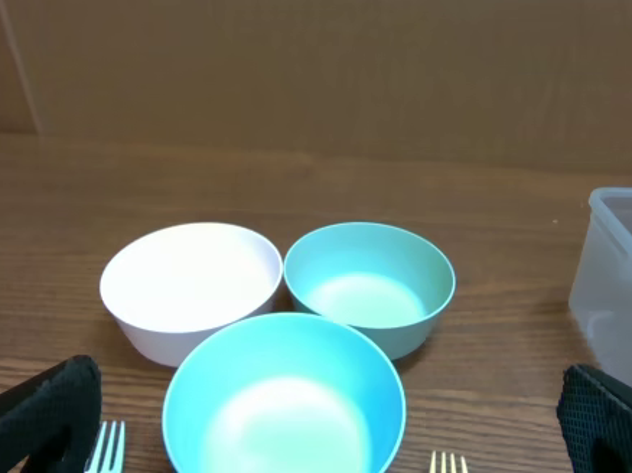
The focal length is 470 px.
**How big is the gap between the gripper tips and the green cup at (370, 276) (m)?**
0.293 meters

**Would the gripper have to move left or right to meet the blue bowl at (283, 403)?**
Left

**Determine, in the wrist camera frame, whether the TCP must shift up or down to point straight at the blue bowl at (283, 403).**
Down

